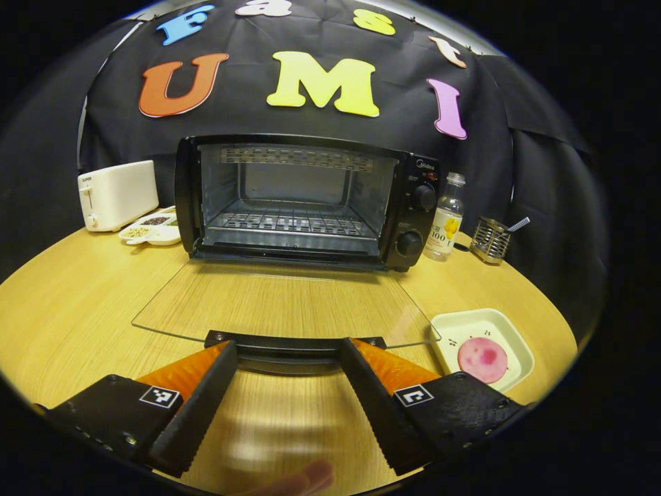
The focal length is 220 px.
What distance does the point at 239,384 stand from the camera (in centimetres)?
12.4

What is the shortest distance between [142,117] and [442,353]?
89.5 centimetres

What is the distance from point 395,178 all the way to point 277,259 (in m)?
0.191

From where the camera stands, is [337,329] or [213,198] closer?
[337,329]

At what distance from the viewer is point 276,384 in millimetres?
133

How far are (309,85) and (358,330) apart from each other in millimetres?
676

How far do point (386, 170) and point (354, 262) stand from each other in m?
0.147

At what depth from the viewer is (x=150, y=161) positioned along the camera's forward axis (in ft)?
1.246

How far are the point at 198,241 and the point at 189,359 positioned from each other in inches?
8.03

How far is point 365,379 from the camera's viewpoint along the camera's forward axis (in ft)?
0.320

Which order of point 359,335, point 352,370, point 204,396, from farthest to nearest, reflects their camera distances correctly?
1. point 359,335
2. point 352,370
3. point 204,396

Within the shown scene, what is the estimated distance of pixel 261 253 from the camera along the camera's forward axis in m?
0.276

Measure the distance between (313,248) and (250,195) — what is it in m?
0.239

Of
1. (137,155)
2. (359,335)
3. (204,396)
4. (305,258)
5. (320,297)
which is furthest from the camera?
(137,155)

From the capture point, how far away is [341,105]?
507 mm

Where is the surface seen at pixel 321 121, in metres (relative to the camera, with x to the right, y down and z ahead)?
(-0.006, -0.398, 0.520)

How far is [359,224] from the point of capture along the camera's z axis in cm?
35.7

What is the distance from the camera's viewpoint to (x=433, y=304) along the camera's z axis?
0.263 m

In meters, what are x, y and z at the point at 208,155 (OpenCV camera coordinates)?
(-0.148, -0.137, 0.224)

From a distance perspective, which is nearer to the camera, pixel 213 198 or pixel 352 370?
pixel 352 370

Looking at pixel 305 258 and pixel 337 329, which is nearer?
pixel 337 329

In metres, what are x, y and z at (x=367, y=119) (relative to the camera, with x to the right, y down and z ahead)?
(0.127, -0.422, 0.537)

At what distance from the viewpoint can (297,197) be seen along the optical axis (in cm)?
44.3
